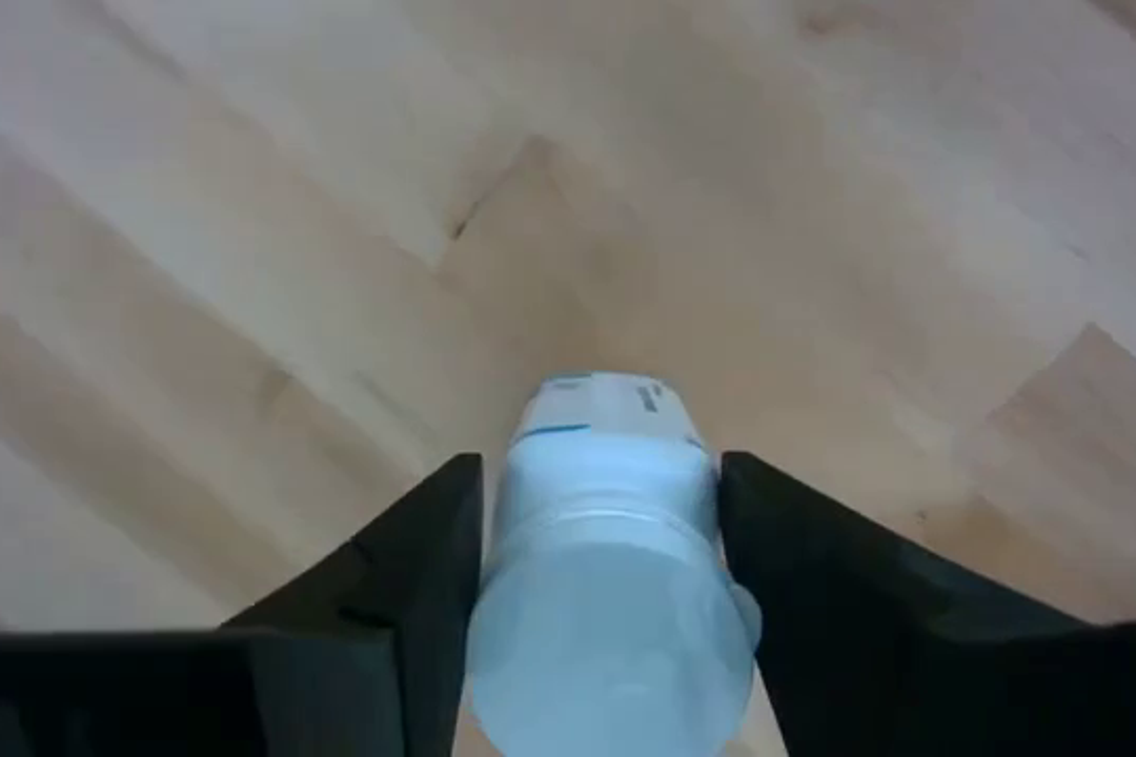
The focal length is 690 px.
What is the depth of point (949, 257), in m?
0.152
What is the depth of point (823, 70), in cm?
14.9
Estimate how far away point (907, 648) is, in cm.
6.2
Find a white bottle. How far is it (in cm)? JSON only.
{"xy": [615, 617], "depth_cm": 8.5}
